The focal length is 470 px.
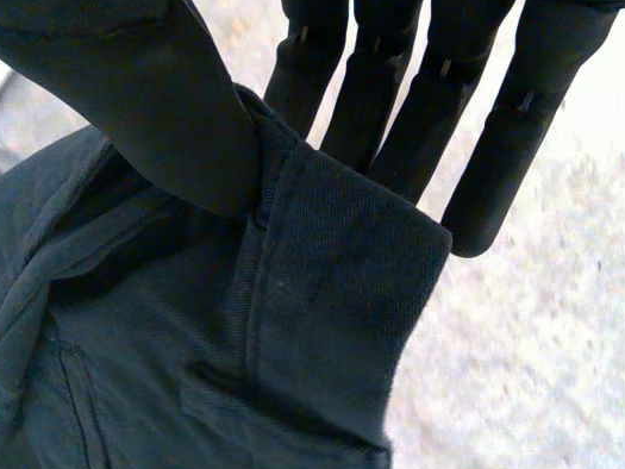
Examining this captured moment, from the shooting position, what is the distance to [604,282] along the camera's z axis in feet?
1.748

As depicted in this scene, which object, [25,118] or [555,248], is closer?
[555,248]

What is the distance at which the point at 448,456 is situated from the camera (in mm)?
564

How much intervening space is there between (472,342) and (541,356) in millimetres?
80

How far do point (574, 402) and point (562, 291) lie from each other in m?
0.129

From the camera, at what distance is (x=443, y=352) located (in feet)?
1.899

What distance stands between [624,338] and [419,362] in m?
0.234

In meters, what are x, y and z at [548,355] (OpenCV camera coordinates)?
(0.278, 0.143, 0.542)

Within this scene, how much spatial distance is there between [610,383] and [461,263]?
213 mm

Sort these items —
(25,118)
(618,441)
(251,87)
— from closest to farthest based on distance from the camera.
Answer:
(618,441)
(251,87)
(25,118)

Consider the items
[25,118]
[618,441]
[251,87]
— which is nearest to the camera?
[618,441]

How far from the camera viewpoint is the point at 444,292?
1.922 feet

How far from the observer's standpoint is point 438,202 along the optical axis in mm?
600

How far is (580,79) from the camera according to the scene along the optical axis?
1.843ft

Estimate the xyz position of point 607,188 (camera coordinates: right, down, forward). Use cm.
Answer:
(34.8, -5.4, 54.2)

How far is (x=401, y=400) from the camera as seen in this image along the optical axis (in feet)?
1.929

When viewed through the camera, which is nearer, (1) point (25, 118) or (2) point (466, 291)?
(2) point (466, 291)

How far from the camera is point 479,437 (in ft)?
1.824

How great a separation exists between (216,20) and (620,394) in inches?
29.40

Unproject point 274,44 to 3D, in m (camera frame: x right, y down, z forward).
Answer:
(-0.056, -0.280, 0.696)

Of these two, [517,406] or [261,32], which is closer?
[517,406]

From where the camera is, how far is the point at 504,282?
566 mm
